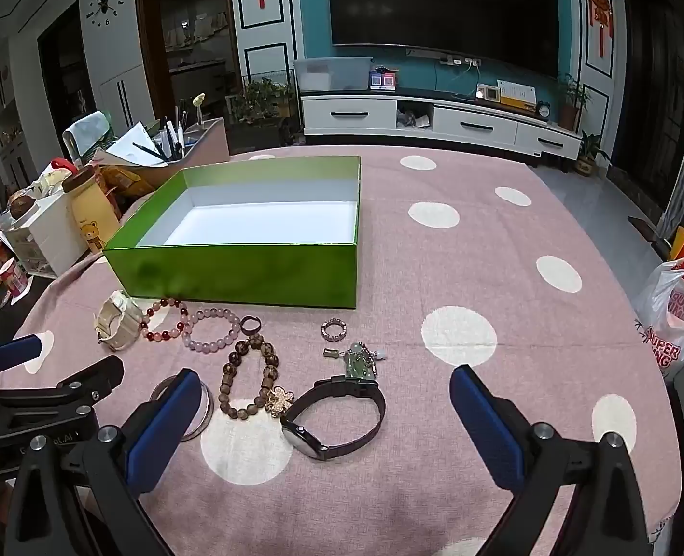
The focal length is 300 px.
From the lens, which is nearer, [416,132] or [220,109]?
[416,132]

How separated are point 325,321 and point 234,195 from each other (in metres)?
0.272

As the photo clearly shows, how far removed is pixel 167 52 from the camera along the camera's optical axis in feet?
7.990

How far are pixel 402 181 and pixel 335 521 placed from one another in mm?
478

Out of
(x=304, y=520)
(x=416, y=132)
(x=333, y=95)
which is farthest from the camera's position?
(x=416, y=132)

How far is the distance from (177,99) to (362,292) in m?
3.287

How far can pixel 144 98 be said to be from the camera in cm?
186.8

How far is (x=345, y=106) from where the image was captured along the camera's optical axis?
1668mm

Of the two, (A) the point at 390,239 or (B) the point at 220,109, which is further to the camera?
(B) the point at 220,109

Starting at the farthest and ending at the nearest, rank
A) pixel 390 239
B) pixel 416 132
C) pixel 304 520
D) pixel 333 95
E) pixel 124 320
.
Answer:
pixel 416 132 > pixel 333 95 > pixel 390 239 > pixel 124 320 > pixel 304 520

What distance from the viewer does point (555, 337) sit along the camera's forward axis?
24.1 cm

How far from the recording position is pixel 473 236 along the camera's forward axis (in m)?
0.363

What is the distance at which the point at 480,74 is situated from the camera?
5.274 ft

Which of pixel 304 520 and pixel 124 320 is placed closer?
pixel 304 520

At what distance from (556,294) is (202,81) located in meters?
3.883

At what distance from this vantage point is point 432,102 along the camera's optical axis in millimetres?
1584

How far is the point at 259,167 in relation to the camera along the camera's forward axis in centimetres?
39.6

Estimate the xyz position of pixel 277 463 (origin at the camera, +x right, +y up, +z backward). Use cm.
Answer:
(-4.4, -13.0, -17.7)

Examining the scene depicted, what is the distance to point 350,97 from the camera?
1.626m

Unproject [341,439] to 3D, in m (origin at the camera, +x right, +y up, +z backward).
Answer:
(0.000, -0.115, -0.190)

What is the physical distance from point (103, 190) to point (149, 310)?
1.095ft

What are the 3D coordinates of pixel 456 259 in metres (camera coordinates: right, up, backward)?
(0.135, 0.022, -0.331)

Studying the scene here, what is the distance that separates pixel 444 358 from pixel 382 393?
0.063 metres
